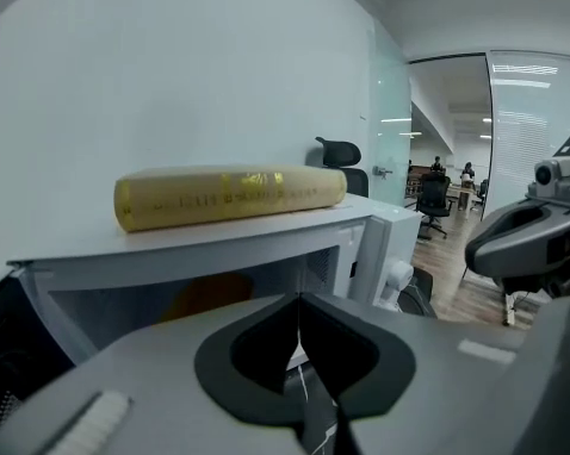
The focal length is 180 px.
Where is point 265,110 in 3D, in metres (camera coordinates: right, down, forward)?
(-0.099, -0.530, 0.717)

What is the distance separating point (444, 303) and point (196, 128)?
204.9 centimetres

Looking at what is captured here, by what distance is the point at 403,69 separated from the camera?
4.289 feet

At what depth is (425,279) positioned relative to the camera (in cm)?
84.9

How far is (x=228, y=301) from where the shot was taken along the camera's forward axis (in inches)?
11.30

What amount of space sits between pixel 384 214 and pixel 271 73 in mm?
870

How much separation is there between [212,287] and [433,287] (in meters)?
1.911

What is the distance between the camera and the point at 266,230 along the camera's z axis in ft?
0.486

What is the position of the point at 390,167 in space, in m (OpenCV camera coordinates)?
(0.999, -0.562, 1.472)

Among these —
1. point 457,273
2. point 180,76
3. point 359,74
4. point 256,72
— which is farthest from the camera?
point 457,273

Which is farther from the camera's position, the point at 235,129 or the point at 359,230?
the point at 235,129

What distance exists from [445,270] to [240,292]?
229.6 centimetres

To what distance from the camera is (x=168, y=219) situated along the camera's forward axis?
0.129m

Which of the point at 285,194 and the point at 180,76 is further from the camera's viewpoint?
the point at 180,76

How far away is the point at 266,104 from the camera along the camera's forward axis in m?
0.710

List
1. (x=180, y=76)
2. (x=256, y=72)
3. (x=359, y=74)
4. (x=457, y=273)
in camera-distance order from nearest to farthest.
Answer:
(x=180, y=76) < (x=256, y=72) < (x=359, y=74) < (x=457, y=273)

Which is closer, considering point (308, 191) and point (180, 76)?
point (308, 191)

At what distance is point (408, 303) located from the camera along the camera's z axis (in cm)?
37.0

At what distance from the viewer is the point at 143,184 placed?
0.380 feet

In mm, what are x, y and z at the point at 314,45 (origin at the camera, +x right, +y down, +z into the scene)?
(143, -1039, 724)

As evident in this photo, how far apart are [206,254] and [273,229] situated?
0.183ft

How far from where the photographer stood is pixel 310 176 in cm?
17.5

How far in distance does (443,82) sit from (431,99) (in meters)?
0.445
